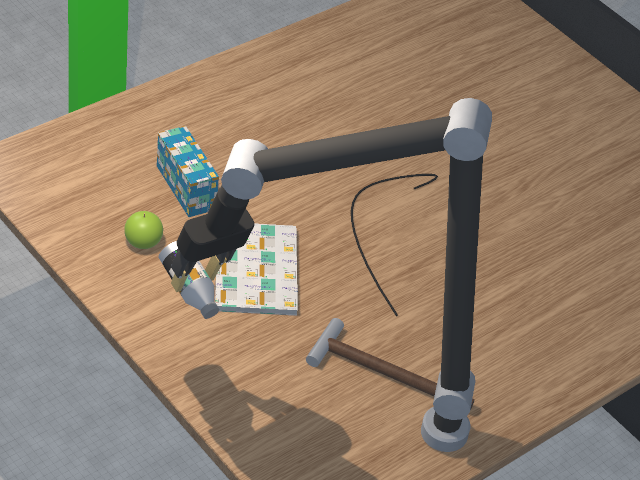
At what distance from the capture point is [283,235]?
3289 millimetres

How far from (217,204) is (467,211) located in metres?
0.398

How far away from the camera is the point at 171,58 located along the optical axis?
5.136 metres

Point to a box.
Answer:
(186,170)

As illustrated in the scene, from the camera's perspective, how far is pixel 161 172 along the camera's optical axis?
3396 millimetres

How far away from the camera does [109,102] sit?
11.613 ft

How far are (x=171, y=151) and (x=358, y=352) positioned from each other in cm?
57.8

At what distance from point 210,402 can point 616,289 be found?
86.1cm

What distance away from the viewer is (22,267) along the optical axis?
445.3 cm

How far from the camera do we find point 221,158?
345.2 centimetres

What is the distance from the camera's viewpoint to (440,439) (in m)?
2.944

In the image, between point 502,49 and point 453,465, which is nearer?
point 453,465

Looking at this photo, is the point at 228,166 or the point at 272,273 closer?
the point at 228,166

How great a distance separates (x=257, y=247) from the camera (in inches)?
128.28

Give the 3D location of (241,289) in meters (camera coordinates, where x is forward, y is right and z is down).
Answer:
(3.174, -0.149, 0.094)

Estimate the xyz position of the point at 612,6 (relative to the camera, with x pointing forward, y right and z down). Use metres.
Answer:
(5.565, 0.973, -0.776)

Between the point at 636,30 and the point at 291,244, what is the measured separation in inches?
38.89

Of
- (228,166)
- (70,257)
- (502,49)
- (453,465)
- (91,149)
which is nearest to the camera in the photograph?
(228,166)
